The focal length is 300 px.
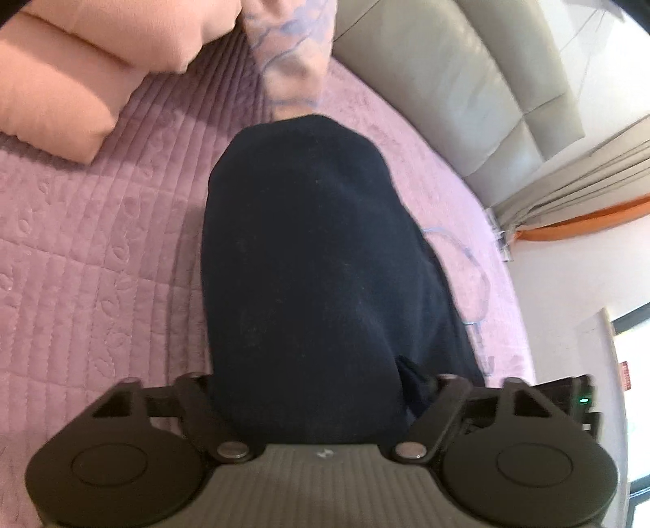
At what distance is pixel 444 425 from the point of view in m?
0.07

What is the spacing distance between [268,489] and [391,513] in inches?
0.93

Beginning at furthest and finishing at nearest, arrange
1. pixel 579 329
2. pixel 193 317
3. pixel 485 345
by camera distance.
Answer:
pixel 579 329
pixel 485 345
pixel 193 317

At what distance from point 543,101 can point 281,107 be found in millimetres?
1077

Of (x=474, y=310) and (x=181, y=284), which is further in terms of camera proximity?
(x=474, y=310)

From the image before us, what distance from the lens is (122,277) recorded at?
13.4 cm

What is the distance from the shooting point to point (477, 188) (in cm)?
103.8

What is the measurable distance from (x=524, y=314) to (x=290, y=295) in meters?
1.71

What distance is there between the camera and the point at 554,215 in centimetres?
127.2

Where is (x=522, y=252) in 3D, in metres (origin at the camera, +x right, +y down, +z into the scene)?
(1.134, -0.197, 1.455)

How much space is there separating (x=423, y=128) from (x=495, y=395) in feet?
2.88

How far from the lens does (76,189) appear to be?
124mm

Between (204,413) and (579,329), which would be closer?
(204,413)

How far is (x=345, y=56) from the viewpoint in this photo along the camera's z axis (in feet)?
1.81

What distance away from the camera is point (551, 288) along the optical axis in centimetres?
130.4

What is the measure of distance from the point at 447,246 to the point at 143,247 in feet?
1.65

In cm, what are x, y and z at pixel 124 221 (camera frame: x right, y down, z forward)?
(-11.4, -3.7, 14.3)

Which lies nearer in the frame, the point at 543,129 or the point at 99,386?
the point at 99,386

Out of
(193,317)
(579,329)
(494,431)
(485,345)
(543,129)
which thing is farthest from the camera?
(579,329)

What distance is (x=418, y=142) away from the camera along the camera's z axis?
2.319ft

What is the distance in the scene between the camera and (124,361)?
11.9 centimetres

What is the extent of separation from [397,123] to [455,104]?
9.55 inches

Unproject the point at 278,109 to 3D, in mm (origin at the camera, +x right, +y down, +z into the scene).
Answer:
(-37, -147, 218)
